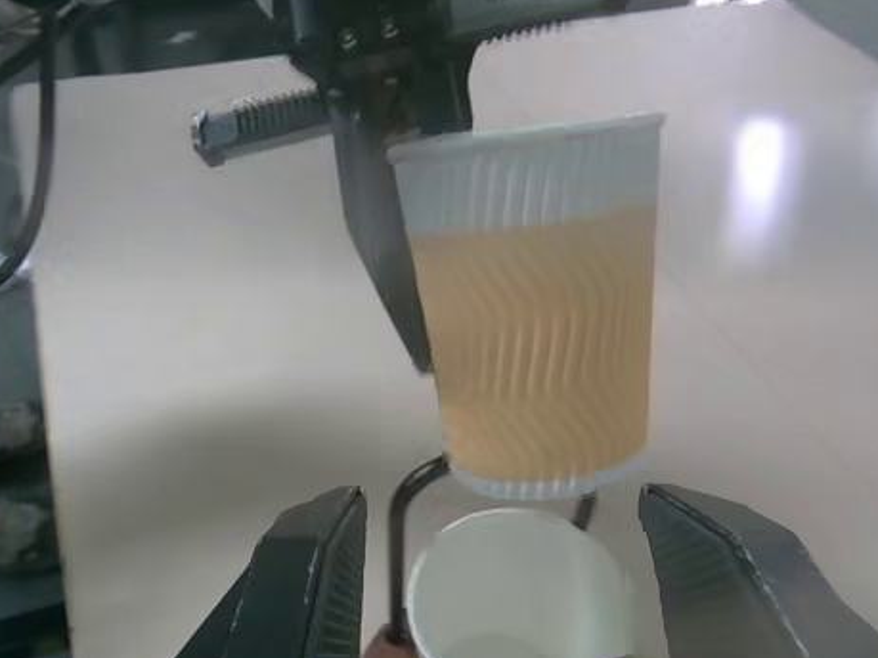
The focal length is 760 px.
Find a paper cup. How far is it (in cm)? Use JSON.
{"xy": [528, 220], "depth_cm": 17.0}
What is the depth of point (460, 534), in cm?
26.7
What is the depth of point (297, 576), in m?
0.074
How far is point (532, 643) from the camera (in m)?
0.316
